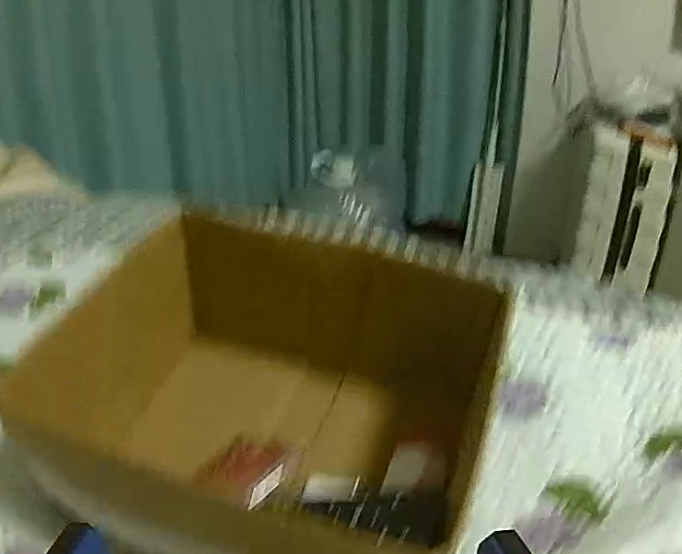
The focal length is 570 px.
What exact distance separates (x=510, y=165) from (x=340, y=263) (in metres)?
1.872

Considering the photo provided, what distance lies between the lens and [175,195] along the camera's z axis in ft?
5.537

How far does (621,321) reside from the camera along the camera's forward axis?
17.71 inches

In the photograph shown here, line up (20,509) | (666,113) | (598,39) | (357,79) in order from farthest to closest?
(357,79) → (598,39) → (666,113) → (20,509)

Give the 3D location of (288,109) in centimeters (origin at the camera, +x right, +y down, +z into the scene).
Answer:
(-20.2, -69.1, 226.3)

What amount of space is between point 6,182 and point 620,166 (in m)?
1.493

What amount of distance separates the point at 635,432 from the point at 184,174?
1.592m

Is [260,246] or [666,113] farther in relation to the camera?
[666,113]

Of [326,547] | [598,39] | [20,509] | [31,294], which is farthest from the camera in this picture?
[598,39]

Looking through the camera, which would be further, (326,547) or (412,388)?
(412,388)

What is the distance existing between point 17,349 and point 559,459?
16.06 inches

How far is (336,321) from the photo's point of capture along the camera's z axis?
372mm

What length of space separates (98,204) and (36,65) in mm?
750

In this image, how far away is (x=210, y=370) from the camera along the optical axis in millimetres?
394

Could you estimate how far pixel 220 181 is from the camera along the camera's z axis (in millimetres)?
1923

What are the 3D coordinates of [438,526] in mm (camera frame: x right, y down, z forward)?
(41, 99, 210)

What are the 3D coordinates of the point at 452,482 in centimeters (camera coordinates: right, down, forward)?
(5.8, 10.2, 27.1)

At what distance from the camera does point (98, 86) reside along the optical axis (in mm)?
1291

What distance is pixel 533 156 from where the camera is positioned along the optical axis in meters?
1.999

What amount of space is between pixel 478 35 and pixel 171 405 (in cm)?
196.4

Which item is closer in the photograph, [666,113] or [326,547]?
[326,547]

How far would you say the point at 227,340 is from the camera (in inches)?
16.22

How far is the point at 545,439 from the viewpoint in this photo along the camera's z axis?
0.351m
